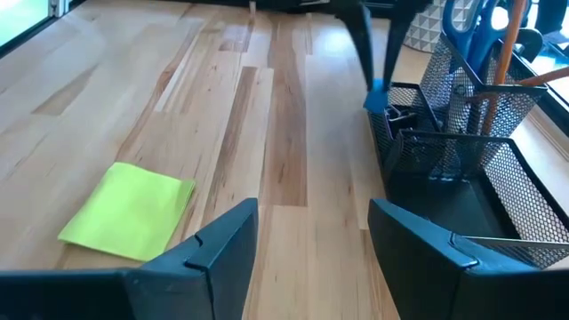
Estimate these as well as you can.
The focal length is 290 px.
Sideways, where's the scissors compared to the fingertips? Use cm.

Centering the tool tip on the scissors calls for a sideways translation of 15.6 centimeters to the right.

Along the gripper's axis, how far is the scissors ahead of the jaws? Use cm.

The fingertips would come level with the scissors after a forward move of 18.8 centimeters.

